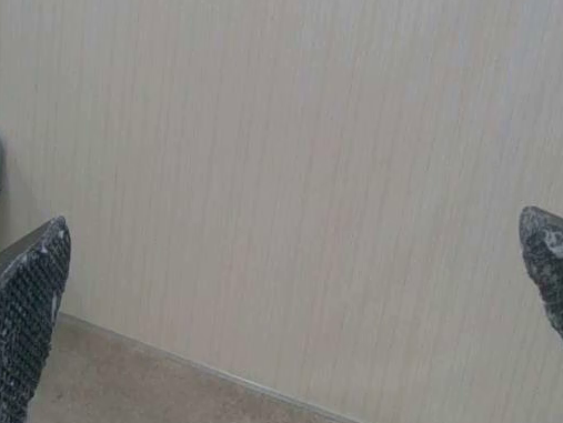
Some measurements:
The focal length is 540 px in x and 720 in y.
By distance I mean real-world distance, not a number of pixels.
The spot at (131, 388) lies at a distance from the spot at (118, 320) of about 16.8 cm.
Measured in 3D, the distance from the spot at (488, 80) to the spot at (274, 141) is 37.4 cm.
The estimated depth of the spot at (374, 408) from the camera is 107.8 cm.
In camera coordinates, the spot at (488, 80) has a depth of 93.2 cm.
The distance of the spot at (76, 183) from the spot at (374, 408) is about 69.4 cm.
From where the picture was taken, the spot at (131, 388) is about 100.7 cm away.
Measured from the camera, the spot at (76, 183) is 109.7 cm away.
